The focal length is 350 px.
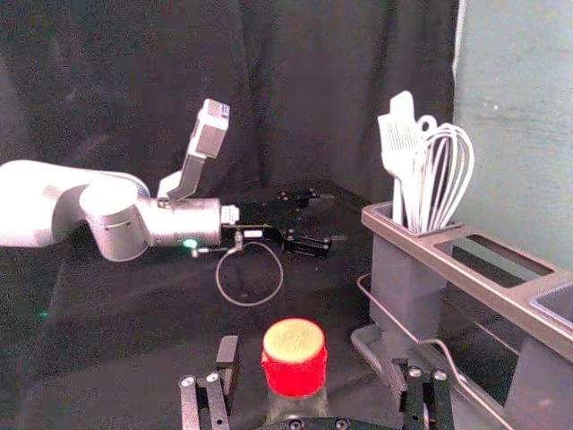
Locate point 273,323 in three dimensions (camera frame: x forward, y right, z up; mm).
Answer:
(429, -15, -132)

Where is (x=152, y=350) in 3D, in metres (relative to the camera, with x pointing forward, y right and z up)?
(0.400, -0.152, -0.154)

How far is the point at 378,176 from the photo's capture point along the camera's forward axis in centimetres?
95.0

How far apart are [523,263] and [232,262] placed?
0.408 meters

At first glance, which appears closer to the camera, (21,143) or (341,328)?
(341,328)

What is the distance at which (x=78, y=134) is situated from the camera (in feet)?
2.358

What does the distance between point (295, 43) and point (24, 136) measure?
58.9 centimetres

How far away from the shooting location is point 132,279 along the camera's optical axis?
20.97 inches

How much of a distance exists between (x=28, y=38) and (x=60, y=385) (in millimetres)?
611

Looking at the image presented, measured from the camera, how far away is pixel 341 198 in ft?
2.556

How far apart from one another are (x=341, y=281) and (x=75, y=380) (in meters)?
0.337

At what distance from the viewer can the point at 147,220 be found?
389 millimetres

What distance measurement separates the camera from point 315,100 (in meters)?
0.831

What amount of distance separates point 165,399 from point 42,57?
25.82 inches

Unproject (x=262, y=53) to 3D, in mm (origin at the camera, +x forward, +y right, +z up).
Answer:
(758, -50, 351)

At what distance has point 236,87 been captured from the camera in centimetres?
75.3

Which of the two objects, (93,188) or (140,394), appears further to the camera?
(93,188)

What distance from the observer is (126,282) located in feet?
1.733

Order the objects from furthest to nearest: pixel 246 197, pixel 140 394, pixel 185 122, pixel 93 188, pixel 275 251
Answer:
pixel 246 197, pixel 185 122, pixel 275 251, pixel 93 188, pixel 140 394

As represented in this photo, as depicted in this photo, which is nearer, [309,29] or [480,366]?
[480,366]

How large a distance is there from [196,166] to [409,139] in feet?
0.659

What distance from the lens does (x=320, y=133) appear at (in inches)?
34.15

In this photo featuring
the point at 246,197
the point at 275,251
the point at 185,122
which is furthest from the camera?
the point at 246,197
